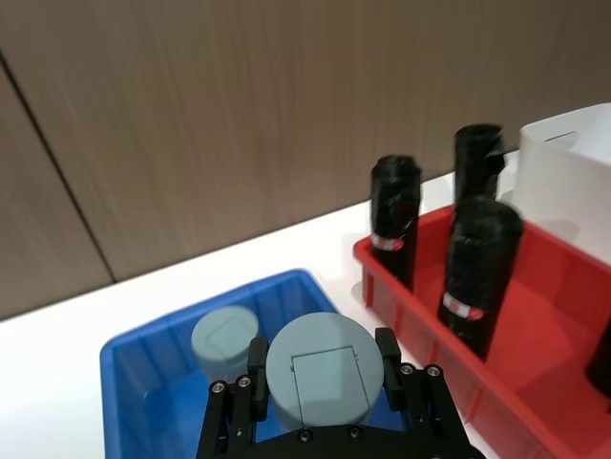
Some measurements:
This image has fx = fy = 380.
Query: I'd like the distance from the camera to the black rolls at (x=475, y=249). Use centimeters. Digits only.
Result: 22.9
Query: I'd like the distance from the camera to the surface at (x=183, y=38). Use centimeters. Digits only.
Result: 36.7
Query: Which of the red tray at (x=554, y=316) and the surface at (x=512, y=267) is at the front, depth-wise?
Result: surface at (x=512, y=267)
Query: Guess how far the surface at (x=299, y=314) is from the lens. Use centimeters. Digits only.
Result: 35.6
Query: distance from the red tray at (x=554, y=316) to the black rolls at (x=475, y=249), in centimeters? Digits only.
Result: 20.7
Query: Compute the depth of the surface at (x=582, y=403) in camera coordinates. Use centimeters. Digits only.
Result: 29.5
